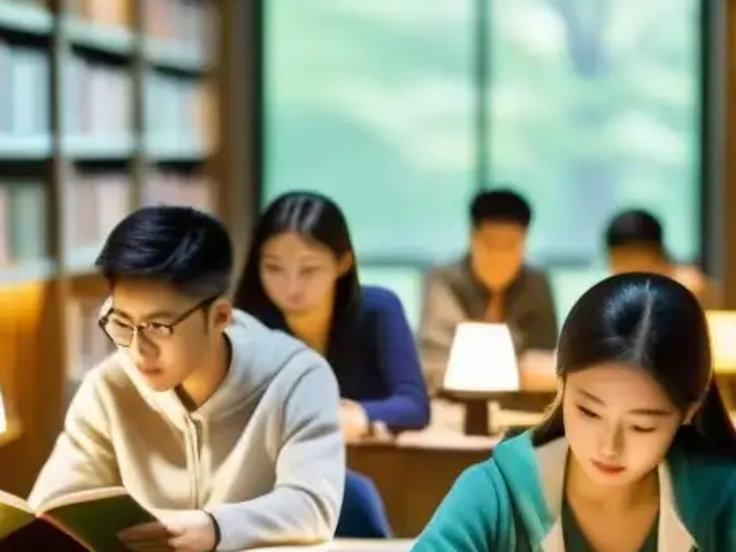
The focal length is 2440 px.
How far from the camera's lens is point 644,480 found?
133 inches

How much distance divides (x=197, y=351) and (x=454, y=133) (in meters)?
9.49

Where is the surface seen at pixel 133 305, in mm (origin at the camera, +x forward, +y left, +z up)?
(4207, 405, -52)

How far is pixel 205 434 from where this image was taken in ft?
14.7

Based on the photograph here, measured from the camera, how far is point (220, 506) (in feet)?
14.1

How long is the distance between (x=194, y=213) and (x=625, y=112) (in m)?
9.60

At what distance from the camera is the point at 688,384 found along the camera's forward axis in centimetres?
321

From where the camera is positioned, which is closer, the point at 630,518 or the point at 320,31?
the point at 630,518

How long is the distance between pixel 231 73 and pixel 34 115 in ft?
16.4

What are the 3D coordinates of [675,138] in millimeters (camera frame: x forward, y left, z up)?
(13635, -1723, 773)

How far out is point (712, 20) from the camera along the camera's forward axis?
44.2 ft

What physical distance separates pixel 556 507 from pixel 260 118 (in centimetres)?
1033

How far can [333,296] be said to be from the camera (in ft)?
20.1

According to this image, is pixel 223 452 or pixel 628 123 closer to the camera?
pixel 223 452

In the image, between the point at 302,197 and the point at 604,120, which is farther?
the point at 604,120

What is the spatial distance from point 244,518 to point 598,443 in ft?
3.85

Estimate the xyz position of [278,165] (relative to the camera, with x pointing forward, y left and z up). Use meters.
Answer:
(13.67, 0.50, 0.62)

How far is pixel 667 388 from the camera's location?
10.4 ft

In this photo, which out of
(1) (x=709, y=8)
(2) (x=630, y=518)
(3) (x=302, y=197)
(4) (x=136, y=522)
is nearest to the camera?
(2) (x=630, y=518)

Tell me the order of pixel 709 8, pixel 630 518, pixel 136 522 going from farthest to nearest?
pixel 709 8 > pixel 136 522 > pixel 630 518

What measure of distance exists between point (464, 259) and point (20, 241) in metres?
1.50

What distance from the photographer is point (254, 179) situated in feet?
43.5

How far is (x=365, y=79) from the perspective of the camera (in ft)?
44.9
